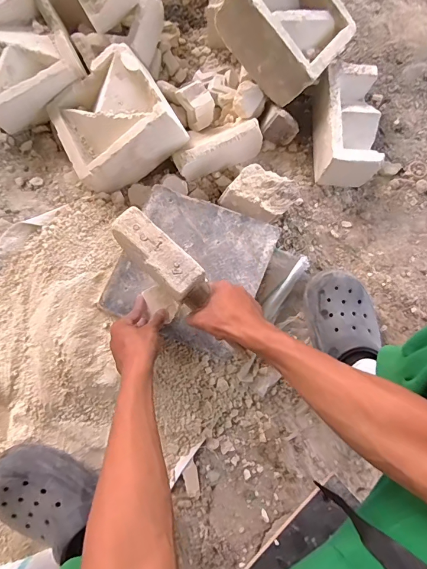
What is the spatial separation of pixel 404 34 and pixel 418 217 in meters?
0.413

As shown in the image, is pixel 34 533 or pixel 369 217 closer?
pixel 34 533

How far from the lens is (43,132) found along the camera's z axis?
0.754 m

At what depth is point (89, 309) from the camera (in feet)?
2.000

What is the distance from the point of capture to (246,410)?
0.648 metres

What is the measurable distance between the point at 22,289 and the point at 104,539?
18.55 inches

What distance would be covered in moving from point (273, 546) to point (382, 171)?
0.680m

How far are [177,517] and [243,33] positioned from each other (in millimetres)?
840

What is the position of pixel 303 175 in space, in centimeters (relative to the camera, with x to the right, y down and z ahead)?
(18.6, -22.7, 75.4)

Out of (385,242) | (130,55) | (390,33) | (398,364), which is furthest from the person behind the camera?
(390,33)

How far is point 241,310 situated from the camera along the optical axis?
0.470 metres

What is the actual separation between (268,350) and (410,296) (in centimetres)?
40.4

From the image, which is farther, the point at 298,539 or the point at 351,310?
the point at 351,310

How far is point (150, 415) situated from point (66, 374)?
0.759 ft

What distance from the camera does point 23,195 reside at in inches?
28.10

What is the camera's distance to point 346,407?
14.18 inches

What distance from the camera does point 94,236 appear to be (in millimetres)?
665

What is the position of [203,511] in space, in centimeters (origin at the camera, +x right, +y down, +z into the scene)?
(-1.7, 38.1, 60.9)

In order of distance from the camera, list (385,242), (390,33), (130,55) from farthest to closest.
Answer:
(390,33)
(385,242)
(130,55)

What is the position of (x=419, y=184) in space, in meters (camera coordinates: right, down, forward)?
(0.410, -0.199, 0.723)

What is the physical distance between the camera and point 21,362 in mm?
586

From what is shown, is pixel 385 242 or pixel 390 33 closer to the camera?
pixel 385 242

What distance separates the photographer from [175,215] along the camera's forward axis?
2.121ft
